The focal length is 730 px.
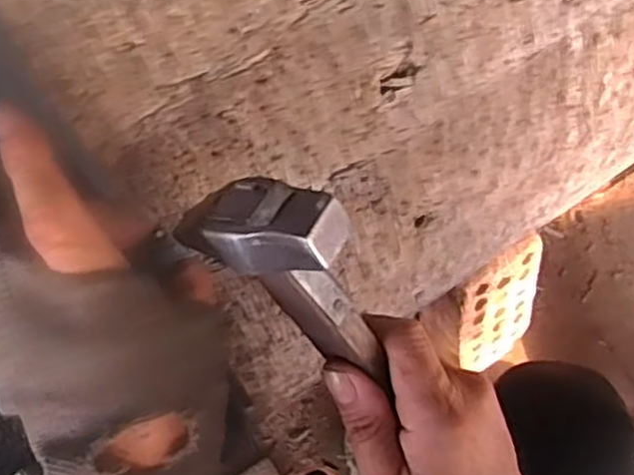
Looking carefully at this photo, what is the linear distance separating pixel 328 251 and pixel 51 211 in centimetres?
9.7

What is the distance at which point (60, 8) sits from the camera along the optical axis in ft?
1.060

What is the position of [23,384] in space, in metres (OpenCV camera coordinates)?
(-0.109, 0.055, 0.268)

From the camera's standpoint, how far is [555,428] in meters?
0.510

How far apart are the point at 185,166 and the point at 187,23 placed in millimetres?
63

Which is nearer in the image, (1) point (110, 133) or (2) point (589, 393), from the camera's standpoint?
(1) point (110, 133)

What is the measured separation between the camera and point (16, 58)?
0.321 m

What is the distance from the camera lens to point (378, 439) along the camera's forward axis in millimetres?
318

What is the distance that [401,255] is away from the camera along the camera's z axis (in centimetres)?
45.6

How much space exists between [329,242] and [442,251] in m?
0.243

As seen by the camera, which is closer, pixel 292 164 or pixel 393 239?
pixel 292 164

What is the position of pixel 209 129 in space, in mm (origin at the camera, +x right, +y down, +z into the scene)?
(-51, -50, 354)

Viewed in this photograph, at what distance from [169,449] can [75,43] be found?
177 mm

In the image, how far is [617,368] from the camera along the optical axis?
0.955m

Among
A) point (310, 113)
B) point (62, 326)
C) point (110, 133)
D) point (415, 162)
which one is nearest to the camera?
point (62, 326)

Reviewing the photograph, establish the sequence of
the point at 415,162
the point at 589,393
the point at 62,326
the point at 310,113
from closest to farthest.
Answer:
1. the point at 62,326
2. the point at 310,113
3. the point at 415,162
4. the point at 589,393

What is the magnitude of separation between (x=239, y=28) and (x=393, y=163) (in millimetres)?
113

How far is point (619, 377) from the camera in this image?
3.129ft

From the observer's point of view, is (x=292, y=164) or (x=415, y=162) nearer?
(x=292, y=164)

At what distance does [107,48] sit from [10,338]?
0.136 m

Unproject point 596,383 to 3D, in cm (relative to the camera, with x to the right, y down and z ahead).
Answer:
(19.6, 10.3, 50.7)

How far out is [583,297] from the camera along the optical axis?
980 mm

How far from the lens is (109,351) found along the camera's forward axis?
0.267 m
